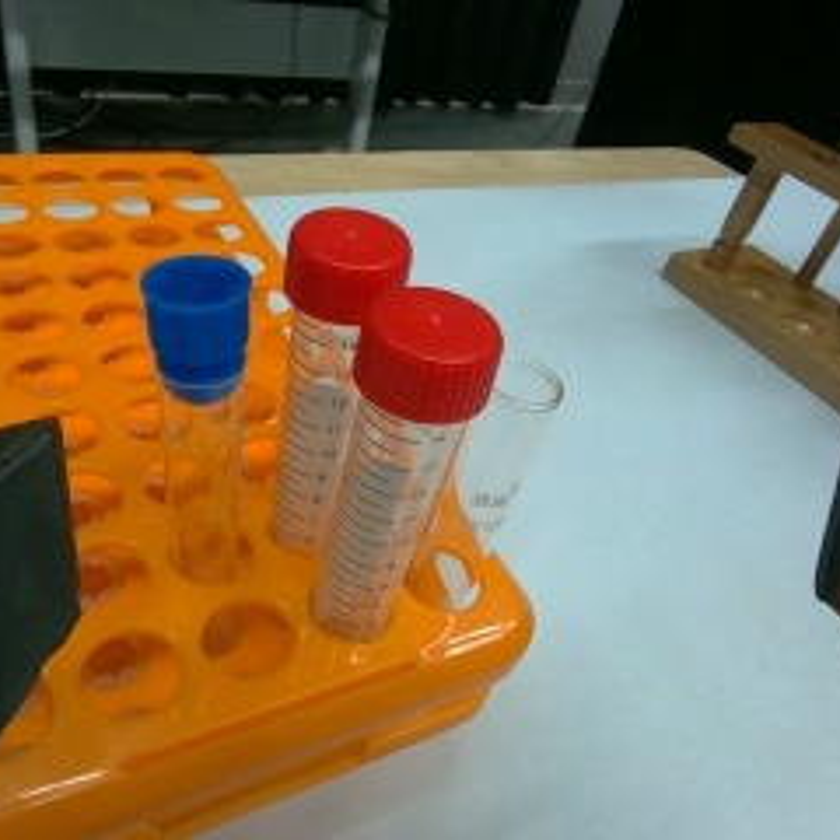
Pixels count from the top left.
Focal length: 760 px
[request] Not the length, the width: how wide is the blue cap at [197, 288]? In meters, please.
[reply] That'd be about 0.015 m.
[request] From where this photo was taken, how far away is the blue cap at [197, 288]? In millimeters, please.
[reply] 115 mm, roughly.
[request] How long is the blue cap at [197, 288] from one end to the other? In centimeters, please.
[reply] Somewhere around 2.3 cm.
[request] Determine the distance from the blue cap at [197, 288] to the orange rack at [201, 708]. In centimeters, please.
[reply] roughly 7.5 cm
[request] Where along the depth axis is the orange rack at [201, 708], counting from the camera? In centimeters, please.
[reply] Depth: 13.6 cm.
